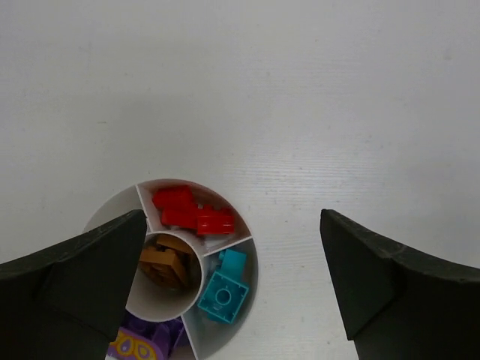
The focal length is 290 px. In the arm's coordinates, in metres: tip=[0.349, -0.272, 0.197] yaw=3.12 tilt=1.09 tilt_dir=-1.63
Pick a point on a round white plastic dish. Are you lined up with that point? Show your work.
Round white plastic dish: at (148, 303)
Spot straight below the gripper: (227, 227)
Error right in the image: about -0.057 m
Error up in the image: about -0.056 m
Image right, in the arm's axes = (cos(yaw), sin(yaw)) = (cos(3.12), sin(3.12)) = (-1.000, 0.022)
Image up, in the arm's axes = (-sin(yaw), cos(yaw)) = (-0.022, -1.000)
Move = error right * image right + error up * image up = -0.057 * (-1.000, 0.022) + (-0.056) * (-0.022, -1.000) = (0.058, 0.055) m
Target = tip + move = (0.349, -0.272) + (0.058, 0.055) = (0.407, -0.217) m
Length of the move = sqrt(0.058^2 + 0.055^2) = 0.080 m
Lined up (within 0.02 m)? 0.080 >= 0.02, so no
